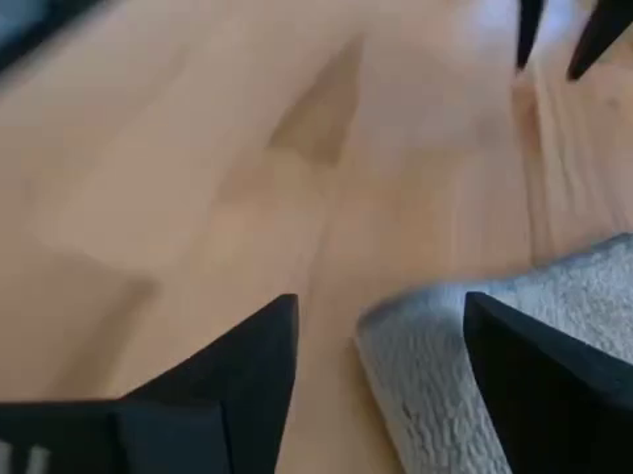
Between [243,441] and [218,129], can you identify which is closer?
[243,441]

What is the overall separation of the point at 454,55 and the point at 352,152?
117mm

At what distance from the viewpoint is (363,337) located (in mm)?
129

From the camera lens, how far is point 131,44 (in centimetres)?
20.4

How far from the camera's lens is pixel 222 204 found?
0.15m

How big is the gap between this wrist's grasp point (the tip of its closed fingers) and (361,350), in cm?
2.4

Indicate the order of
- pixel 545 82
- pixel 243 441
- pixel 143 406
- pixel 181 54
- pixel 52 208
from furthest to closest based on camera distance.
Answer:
1. pixel 545 82
2. pixel 181 54
3. pixel 52 208
4. pixel 243 441
5. pixel 143 406

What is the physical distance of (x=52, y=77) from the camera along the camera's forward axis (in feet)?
0.60

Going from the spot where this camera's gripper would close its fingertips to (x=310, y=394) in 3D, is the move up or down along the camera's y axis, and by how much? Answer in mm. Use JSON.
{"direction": "down", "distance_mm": 25}

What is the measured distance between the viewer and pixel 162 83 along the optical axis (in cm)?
19.1

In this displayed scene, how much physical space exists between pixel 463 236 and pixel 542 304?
0.124 ft

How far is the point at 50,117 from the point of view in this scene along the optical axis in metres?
0.17

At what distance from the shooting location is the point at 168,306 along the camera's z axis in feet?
0.42

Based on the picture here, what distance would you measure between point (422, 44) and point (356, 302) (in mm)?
183

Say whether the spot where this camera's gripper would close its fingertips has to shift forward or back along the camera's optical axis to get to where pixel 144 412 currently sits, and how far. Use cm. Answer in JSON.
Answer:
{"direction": "back", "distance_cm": 6.9}

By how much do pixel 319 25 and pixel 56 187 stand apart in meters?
0.17

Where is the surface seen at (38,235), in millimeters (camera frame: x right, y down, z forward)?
(-86, -1, 137)

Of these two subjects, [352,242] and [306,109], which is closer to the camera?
[352,242]

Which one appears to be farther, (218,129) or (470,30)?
(470,30)

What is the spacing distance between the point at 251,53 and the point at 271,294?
0.14m

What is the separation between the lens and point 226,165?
0.546 feet

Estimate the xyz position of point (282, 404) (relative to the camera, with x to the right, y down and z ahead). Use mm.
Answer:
(-7, 35, 89)

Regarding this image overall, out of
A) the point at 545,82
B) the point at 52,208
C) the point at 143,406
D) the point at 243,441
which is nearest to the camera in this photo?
the point at 143,406

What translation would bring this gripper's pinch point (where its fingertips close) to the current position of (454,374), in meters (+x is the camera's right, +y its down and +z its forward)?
(0.022, 0.020, 0.011)

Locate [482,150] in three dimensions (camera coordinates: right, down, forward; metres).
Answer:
(0.078, -0.041, 0.197)

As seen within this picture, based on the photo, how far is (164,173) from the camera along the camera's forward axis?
0.16 m

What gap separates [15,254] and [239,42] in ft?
0.48
